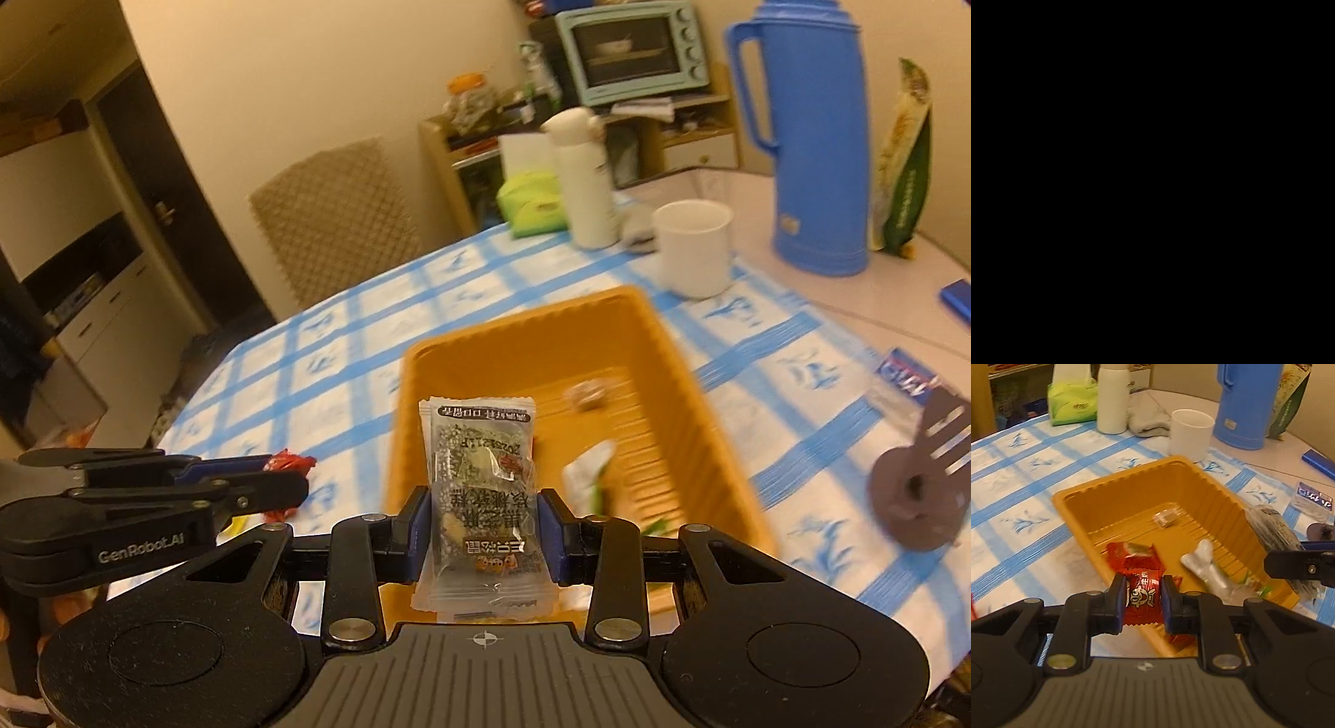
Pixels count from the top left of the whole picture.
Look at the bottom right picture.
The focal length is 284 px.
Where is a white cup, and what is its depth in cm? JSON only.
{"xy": [1190, 434], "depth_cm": 49.5}
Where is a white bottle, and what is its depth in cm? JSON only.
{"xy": [1113, 390], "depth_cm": 54.4}
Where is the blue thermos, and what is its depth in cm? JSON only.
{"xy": [1252, 374], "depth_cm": 51.7}
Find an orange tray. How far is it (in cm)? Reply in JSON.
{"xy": [1076, 499], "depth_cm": 34.9}
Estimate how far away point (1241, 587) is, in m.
0.310
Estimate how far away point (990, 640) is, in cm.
6.2
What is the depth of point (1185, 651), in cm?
26.7
